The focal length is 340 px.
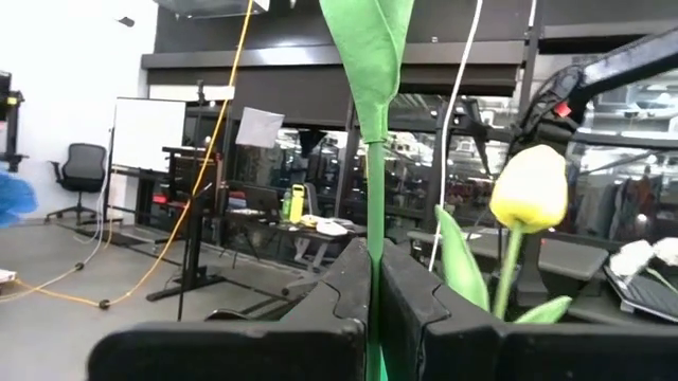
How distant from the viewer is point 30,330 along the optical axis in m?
1.891

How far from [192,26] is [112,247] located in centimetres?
252.3

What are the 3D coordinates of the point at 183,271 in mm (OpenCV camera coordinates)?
(-1213, 596, 2609)

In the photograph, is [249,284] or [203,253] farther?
[203,253]

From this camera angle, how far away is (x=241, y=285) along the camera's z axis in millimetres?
2911

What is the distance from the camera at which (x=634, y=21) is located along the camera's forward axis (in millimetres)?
2323

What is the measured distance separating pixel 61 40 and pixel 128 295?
2889 millimetres

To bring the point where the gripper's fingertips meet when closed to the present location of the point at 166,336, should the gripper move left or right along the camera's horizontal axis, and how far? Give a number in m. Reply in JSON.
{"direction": "left", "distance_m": 0.029}

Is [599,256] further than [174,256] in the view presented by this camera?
No

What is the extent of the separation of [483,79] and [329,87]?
1.357 m

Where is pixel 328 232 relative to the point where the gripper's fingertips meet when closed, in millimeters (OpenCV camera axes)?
(-87, 202, 1854)

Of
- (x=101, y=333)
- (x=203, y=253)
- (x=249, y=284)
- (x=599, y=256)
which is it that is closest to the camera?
(x=599, y=256)

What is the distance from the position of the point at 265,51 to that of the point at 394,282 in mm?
3730

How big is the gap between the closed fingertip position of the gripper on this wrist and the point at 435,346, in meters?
0.057

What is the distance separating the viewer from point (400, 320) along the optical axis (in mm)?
72

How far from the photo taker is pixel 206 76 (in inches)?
149.01

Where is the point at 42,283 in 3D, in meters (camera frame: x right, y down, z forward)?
(-2.185, 0.654, 2.473)

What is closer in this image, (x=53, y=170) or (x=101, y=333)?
(x=101, y=333)

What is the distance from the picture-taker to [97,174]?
160.42 inches

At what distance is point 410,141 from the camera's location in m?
3.372

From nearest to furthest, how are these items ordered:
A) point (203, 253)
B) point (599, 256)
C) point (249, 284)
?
point (599, 256) < point (249, 284) < point (203, 253)

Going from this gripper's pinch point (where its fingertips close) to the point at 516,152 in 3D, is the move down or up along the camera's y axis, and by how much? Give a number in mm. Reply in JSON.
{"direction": "up", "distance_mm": 83}

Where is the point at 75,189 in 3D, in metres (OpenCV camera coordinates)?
(-3.175, -0.043, 4.037)

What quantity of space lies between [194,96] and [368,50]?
14.030 ft

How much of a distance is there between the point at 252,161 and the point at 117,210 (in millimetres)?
1928

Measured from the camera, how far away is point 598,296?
79.2cm

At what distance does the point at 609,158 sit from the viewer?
2.781 m
